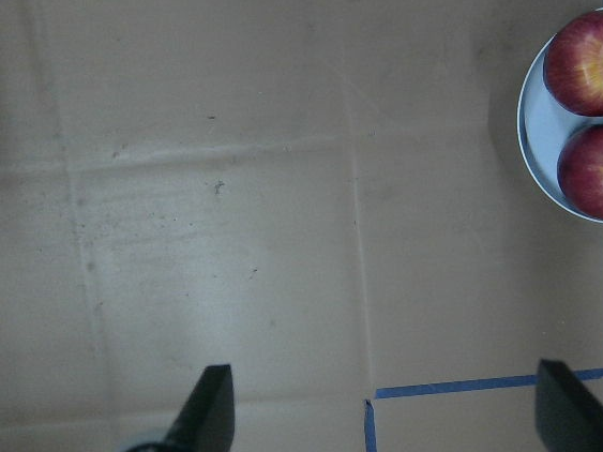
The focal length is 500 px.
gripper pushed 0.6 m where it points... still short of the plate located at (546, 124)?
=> no
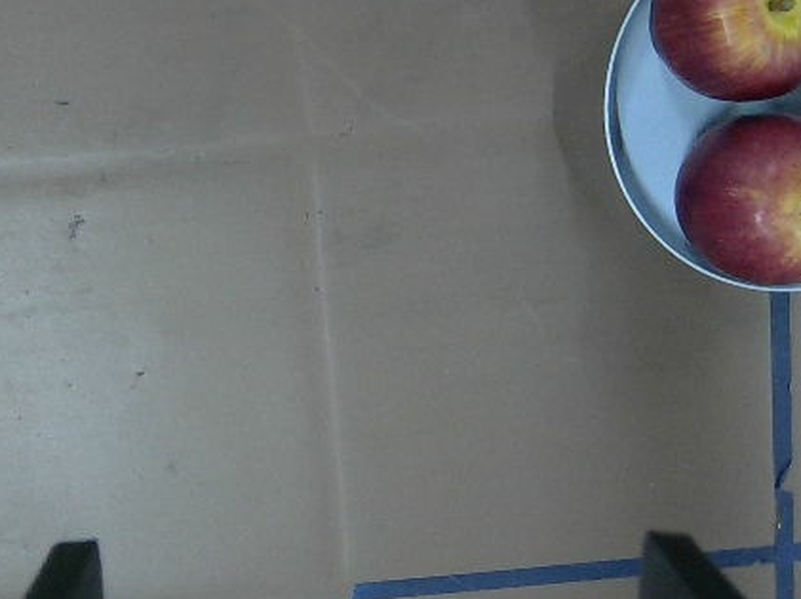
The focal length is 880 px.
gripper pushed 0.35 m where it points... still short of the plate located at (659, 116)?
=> no
